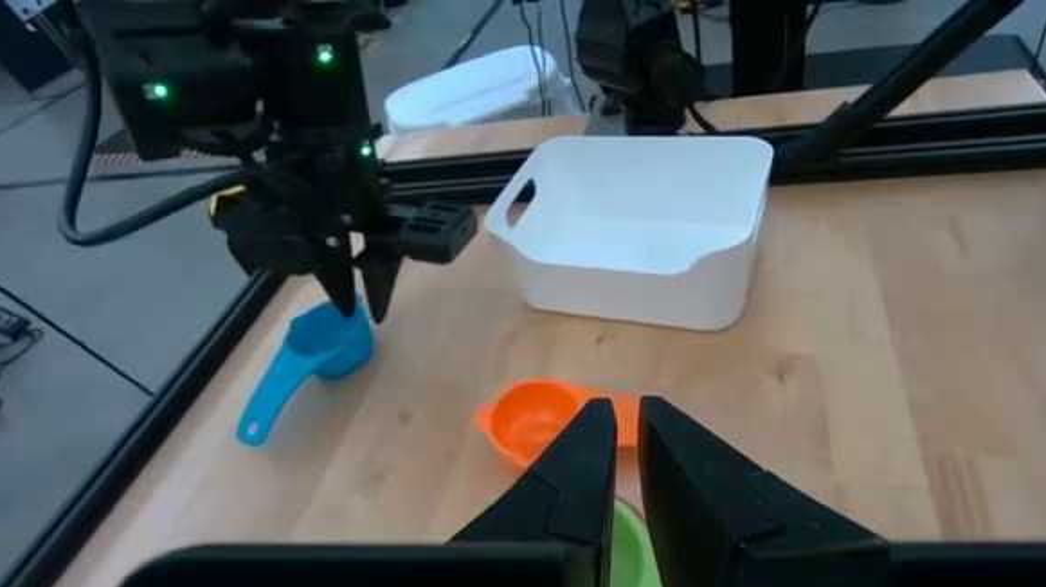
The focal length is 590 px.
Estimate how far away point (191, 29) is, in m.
0.28
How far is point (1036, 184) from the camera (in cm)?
46.2
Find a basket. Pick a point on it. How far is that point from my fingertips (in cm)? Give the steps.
Where the fingertips would meet: pixel (629, 432), depth ~ 11.0 cm
Basket: pixel (636, 227), depth ~ 51.6 cm
Forward = object depth - fingertip depth = 51.6 - 11.0 = 40.6 cm
Right of the fingertips ~ 4.4 cm
Down from the fingertips ~ -10.9 cm
Total distance = sqrt(forward**2 + right**2 + down**2) = sqrt(40.6**2 + 4.4**2 + (-10.9)**2) = 42.3 cm
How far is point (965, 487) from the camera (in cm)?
30.8
